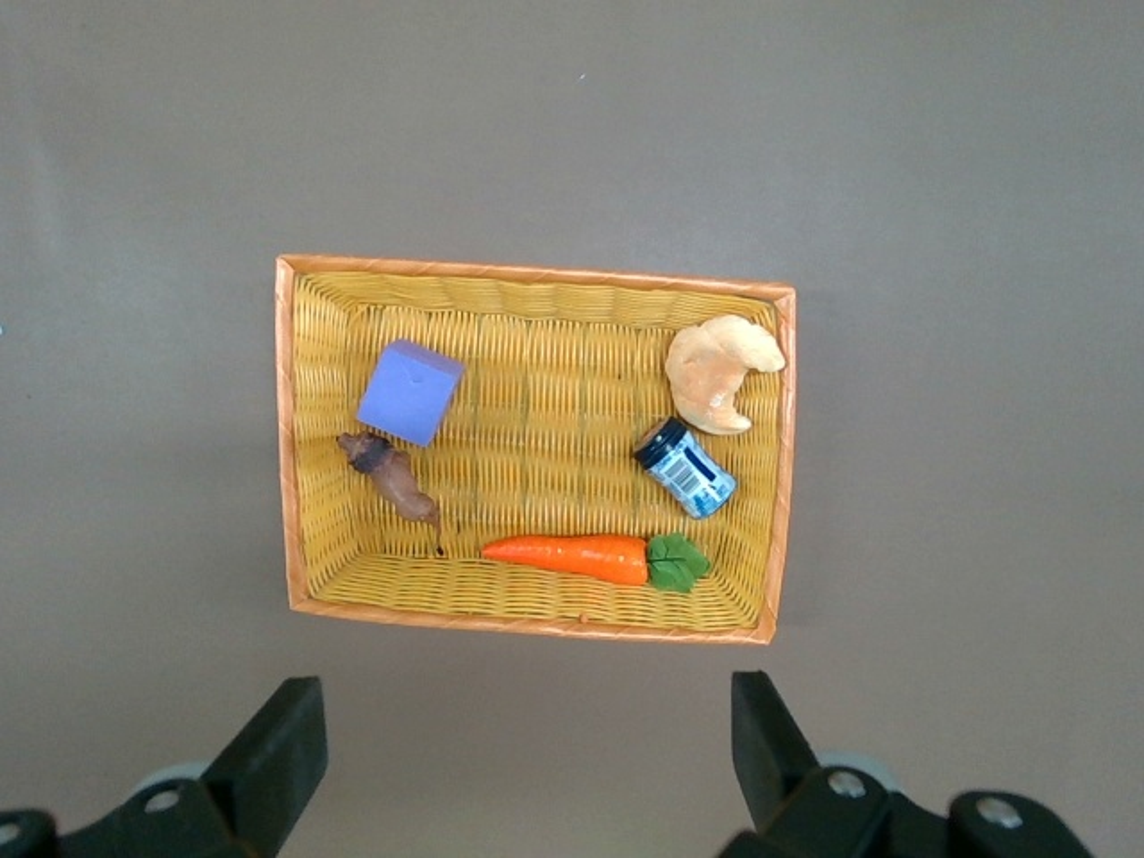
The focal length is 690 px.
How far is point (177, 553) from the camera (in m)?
0.612
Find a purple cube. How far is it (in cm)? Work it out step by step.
Pixel: (415, 379)
Opposite edges: (392, 433), (428, 349)
Size in the image = √((428 − 392)² + (433 − 349)²) = 91 px
Physical size ≈ 7.2 cm
Depth = focal length × physical size ÷ size in the image = 690 × 7.2 ÷ 91 = 54.6 cm
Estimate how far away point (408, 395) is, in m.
0.527
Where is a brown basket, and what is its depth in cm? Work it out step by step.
Pixel: (562, 349)
Opposite edges: (278, 436), (791, 465)
Size in the image = √((791 − 278)² + (465 − 436)²) = 514 px
Physical size ≈ 39.1 cm
Depth = focal length × physical size ÷ size in the image = 690 × 39.1 ÷ 514 = 52.5 cm
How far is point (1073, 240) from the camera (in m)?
0.561
